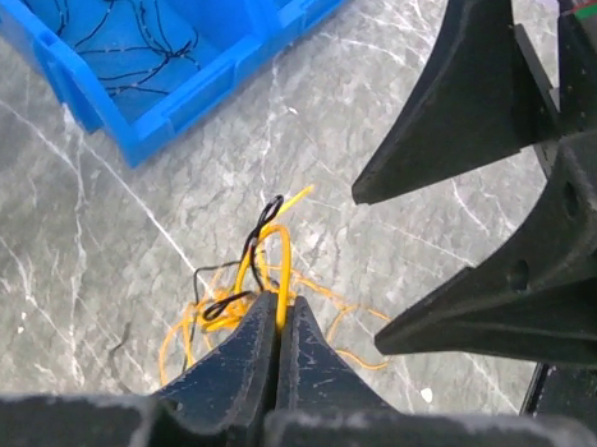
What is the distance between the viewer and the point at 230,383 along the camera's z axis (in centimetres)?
8.6

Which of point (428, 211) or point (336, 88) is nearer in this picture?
point (428, 211)

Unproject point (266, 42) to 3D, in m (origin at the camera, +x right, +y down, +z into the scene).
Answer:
(-0.026, -0.147, 0.453)

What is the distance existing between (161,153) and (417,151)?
0.288 meters

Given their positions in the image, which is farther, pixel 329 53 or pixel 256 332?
pixel 329 53

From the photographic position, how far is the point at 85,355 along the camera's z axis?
399 mm

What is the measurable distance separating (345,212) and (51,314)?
241 mm

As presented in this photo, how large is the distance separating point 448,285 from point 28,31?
1.071ft

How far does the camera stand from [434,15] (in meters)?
0.554

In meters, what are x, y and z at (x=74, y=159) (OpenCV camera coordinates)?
(-0.181, -0.052, 0.452)

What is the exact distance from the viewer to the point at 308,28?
49.8cm

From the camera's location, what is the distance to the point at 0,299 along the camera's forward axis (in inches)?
15.99

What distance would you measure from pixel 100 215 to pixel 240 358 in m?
0.372

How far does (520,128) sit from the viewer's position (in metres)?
0.222

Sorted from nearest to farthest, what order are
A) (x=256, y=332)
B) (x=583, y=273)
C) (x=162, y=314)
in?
1. (x=256, y=332)
2. (x=583, y=273)
3. (x=162, y=314)

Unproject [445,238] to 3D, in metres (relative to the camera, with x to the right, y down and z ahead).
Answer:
(0.125, 0.013, 0.468)

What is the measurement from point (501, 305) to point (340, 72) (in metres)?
0.379

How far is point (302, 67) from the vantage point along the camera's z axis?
20.14 inches

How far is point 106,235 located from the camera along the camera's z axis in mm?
433

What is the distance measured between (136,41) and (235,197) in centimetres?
17.0

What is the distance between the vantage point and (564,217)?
0.127 metres

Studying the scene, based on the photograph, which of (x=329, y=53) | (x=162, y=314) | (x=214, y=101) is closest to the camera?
(x=162, y=314)

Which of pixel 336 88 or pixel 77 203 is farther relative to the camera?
pixel 336 88
